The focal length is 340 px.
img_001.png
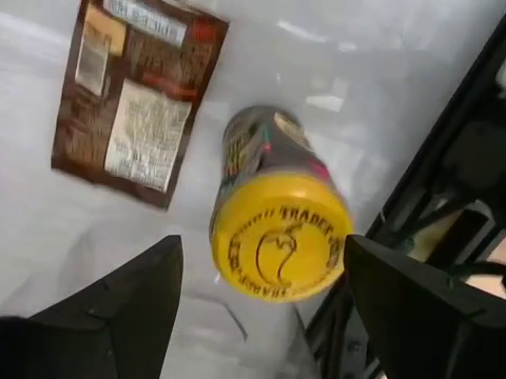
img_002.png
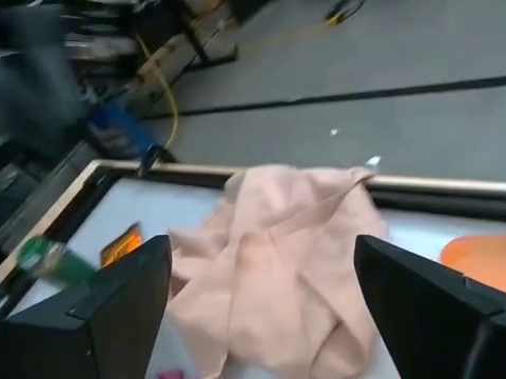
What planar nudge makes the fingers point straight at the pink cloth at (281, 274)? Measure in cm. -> Jog 3.4 centimetres to the right and 13.9 centimetres down.
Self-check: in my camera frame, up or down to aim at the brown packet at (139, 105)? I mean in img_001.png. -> Go up.
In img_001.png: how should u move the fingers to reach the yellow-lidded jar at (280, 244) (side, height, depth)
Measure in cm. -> To get to the yellow-lidded jar at (280, 244): 0.4 centimetres to the right, 0.1 centimetres up and 0.1 centimetres forward.
